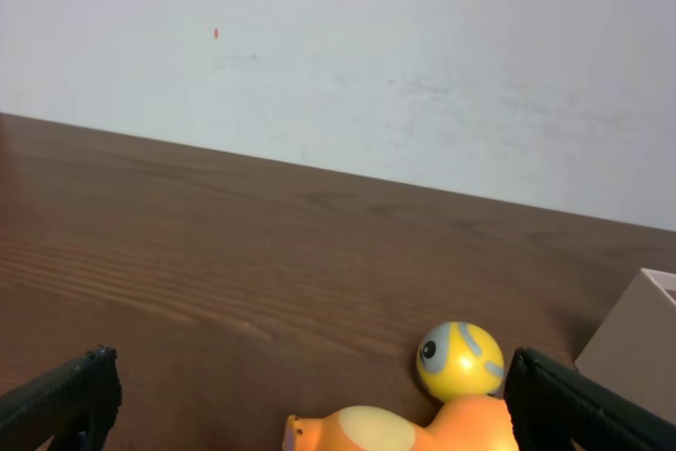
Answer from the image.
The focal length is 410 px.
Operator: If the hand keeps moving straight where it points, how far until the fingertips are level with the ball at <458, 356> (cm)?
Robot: 13 cm
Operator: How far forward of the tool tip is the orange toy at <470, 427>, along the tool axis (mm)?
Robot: 74 mm
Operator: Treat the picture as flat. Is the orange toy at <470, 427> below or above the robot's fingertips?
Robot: below
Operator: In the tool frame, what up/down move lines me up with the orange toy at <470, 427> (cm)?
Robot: down: 12 cm
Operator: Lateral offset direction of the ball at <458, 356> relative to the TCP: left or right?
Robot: right
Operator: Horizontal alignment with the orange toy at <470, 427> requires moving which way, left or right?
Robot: right
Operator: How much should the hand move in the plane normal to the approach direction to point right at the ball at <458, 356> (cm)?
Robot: right: 10 cm / down: 12 cm
